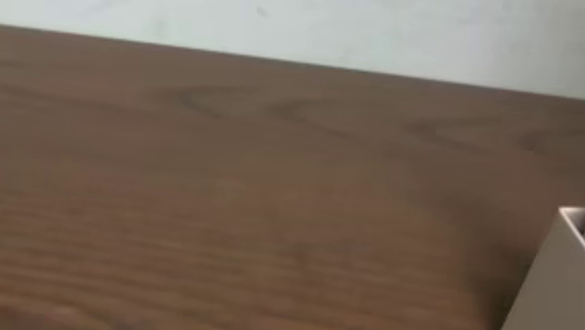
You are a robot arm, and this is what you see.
Please compare point (431, 25) and point (37, 166) and say which is nearer to the camera. Answer: Point (37, 166)
Who's closer to the camera, point (329, 253) or point (563, 37)? Answer: Point (329, 253)
Along the viewing direction, how far away is point (178, 27)? Answer: Roughly 599 mm
What's the z-distance of point (486, 25) from the camera? Answer: Roughly 612 mm
Is point (400, 100) less than 800 mm away from where the picture was taken? True or false? Answer: True
